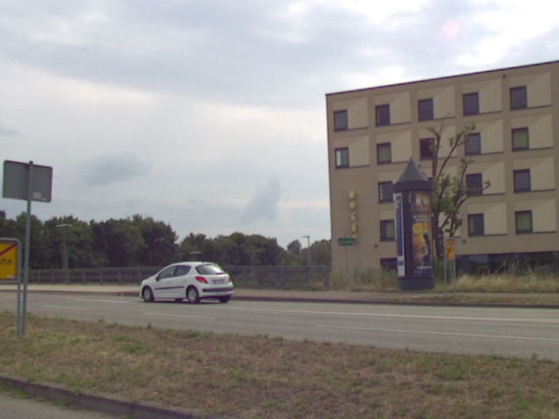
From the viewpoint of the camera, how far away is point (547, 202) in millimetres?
47503

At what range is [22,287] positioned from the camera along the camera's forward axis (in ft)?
37.5

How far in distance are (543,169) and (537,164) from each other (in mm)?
475

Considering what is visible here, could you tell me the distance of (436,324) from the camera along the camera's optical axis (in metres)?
14.9

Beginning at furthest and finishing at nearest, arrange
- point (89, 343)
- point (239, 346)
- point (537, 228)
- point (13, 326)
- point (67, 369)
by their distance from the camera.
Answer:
point (537, 228)
point (13, 326)
point (89, 343)
point (239, 346)
point (67, 369)

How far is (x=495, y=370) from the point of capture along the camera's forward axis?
7075 millimetres

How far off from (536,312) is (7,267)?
1409cm

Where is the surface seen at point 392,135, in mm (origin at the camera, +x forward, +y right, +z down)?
(51718, 8176, -5190)

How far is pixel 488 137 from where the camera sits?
4924 centimetres

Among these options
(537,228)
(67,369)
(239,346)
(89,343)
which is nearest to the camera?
(67,369)

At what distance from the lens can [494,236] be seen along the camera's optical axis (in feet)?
159

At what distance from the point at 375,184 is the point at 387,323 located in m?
37.1

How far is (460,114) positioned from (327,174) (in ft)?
33.9

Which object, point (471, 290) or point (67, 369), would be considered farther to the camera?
point (471, 290)

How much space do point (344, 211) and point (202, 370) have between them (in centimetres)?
4498

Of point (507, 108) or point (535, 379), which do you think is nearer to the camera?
point (535, 379)

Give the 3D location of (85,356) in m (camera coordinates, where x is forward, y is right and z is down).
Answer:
(9.53, -2.69, 1.98)

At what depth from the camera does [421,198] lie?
29.1m

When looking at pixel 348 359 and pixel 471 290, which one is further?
pixel 471 290

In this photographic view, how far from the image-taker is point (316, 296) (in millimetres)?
28321

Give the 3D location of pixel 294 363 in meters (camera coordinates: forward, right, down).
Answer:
(8.11, 0.17, 1.75)

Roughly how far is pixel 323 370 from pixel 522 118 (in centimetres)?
4451

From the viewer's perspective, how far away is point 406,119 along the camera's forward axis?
169 feet
